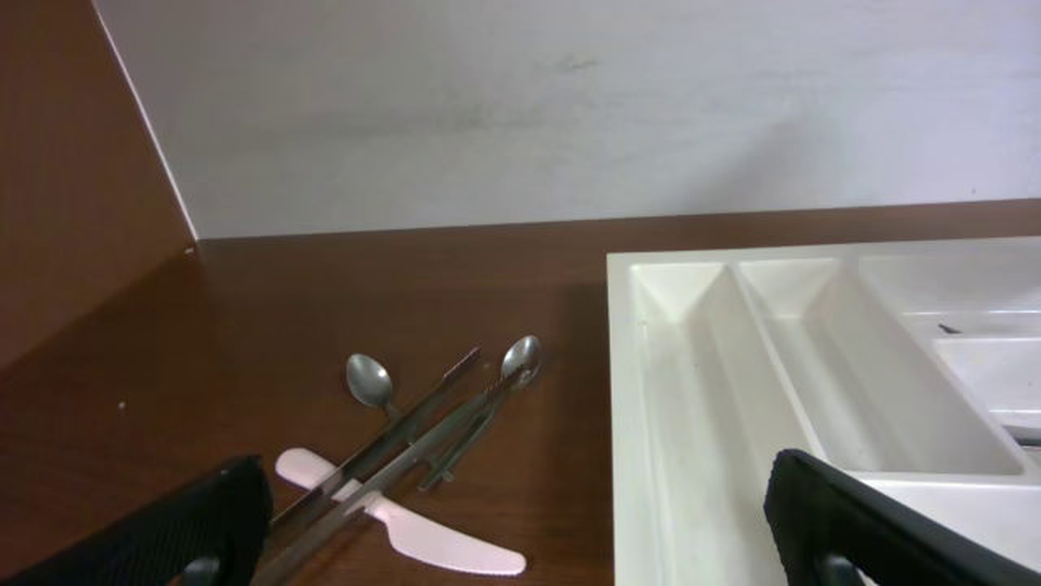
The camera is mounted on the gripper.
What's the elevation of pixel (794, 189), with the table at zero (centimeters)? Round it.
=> around 2 centimetres
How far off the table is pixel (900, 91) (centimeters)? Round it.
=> around 11 centimetres
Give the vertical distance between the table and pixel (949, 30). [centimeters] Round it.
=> around 16 centimetres
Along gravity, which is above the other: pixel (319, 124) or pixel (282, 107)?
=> pixel (282, 107)
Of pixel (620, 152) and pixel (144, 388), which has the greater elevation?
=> pixel (620, 152)
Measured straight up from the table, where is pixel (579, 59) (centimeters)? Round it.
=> around 17 centimetres
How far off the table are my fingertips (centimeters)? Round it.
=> around 17 centimetres
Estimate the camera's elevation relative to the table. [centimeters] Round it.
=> around 25 centimetres
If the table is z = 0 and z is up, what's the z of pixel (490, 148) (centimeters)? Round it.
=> around 9 centimetres
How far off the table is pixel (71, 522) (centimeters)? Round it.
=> around 0 centimetres
